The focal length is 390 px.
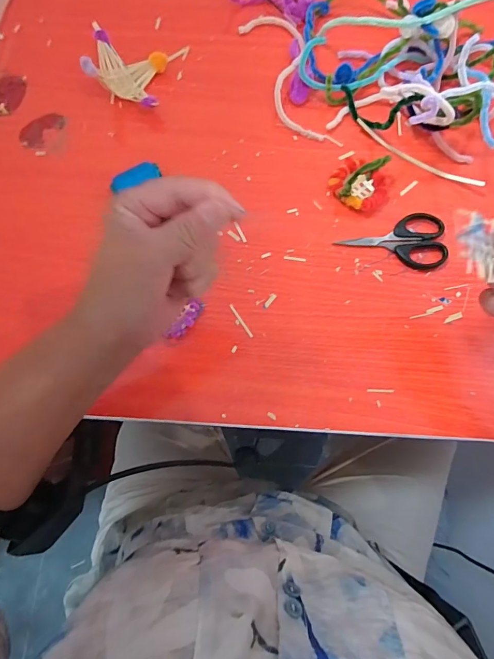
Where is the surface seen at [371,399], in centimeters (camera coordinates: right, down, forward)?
(11.9, 6.7, 37.2)

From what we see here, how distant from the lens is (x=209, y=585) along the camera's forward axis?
0.236 meters

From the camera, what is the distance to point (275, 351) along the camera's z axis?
38.3cm

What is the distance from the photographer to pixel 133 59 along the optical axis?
1.549 feet

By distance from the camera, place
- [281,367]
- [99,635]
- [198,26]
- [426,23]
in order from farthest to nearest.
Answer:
[198,26], [426,23], [281,367], [99,635]

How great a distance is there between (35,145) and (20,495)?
1.252 ft

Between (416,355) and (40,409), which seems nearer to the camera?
(40,409)

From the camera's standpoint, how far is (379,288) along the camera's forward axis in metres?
0.403

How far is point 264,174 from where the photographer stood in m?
0.438

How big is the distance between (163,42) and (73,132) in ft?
0.537

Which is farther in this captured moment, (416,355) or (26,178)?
(26,178)

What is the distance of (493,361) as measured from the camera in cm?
38.4

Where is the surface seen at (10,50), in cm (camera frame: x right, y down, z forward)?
(-29.1, -34.3, 48.1)

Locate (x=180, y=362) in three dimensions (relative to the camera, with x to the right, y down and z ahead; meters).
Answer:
(-0.065, 0.033, 0.383)

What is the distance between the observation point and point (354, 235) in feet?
1.358

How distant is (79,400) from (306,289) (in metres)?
0.239

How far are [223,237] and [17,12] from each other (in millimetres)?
414

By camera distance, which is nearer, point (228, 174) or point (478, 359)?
point (478, 359)

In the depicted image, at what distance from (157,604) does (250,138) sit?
447 mm

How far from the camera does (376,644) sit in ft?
0.747

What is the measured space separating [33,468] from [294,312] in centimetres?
25.8

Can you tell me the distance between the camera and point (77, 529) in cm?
103.3

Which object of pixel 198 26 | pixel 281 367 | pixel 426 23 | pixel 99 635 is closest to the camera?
pixel 99 635
